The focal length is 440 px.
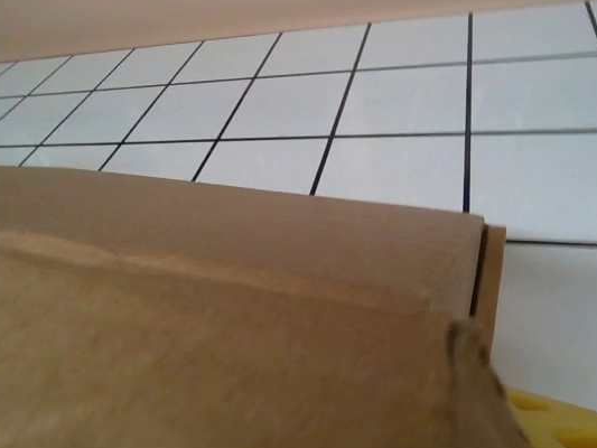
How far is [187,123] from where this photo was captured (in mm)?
409

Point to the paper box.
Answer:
(231, 364)

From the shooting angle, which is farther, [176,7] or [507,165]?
[176,7]

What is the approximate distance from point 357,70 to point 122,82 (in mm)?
271

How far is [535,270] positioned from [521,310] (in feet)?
0.088

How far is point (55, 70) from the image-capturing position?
583 millimetres

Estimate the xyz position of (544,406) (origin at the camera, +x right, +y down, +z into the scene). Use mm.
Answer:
(43, 32, 75)

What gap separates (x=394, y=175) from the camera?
29.9cm

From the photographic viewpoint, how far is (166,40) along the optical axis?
601 millimetres

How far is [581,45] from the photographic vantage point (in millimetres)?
358

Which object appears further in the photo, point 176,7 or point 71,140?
point 176,7

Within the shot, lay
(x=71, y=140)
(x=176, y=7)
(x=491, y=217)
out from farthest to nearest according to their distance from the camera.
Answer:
(x=176, y=7) → (x=71, y=140) → (x=491, y=217)

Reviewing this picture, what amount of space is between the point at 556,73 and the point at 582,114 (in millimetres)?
57

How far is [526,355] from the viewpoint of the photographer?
0.635ft

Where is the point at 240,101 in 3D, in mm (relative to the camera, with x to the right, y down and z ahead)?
(-54, -113, 416)

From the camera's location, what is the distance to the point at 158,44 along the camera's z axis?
24.01 inches

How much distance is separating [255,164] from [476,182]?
0.160 metres

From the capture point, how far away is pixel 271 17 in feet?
1.762
